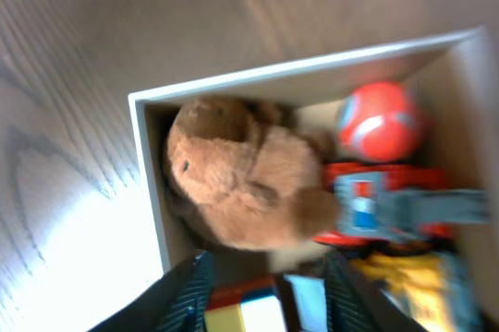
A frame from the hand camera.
Between the brown plush toy at (244,165) and the red ball at (382,124), which sits closer to the tool tip?
=> the brown plush toy
From where this photo was taken, how far away is the box at (494,250)?
=> 6.8in
Left or right: which way must the jaws travel to line up with the box at (494,250)?
=> right
